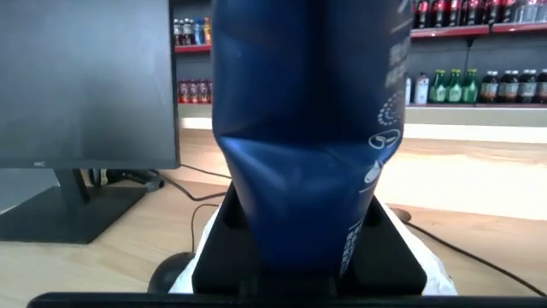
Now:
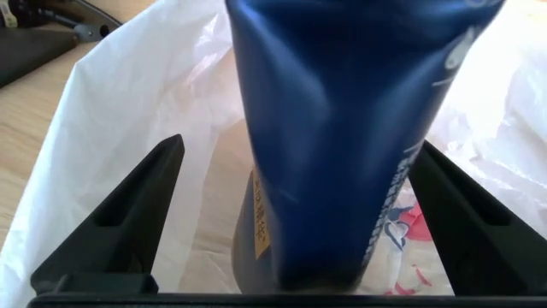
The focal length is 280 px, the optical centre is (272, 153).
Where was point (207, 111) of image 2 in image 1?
hidden
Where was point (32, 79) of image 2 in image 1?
[124, 219]
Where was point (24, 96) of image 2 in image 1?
[122, 230]
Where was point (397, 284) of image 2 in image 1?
out of view
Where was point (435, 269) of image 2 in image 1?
out of view
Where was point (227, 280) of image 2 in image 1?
out of view
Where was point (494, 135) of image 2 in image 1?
hidden
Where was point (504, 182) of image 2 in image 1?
hidden
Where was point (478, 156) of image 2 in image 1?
hidden
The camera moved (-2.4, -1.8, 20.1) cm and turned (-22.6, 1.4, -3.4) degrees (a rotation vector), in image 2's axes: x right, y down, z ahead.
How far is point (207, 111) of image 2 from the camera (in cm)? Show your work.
Match in image 1: hidden, so can't triangulate
Depth ≈ 15.3 cm
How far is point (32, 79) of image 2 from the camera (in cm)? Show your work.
Match in image 1: (124, 219)
Lens distortion: small
With the camera's turn undone = (124, 219) rotated by (22.6, -1.4, 3.4) degrees = (116, 98)
Parallax in x = 116 − 32 = 84 px
Pixels from centre = 116 − 272 = -156 px
Depth = (focal length × move right − pixels from centre × move ahead) ÷ parallax = (280 × (-2.4) − (-156) × 20.1) ÷ 84 = (-672 − (-3135.6)) ÷ 84 = 2463.6 ÷ 84 = 29.3 cm
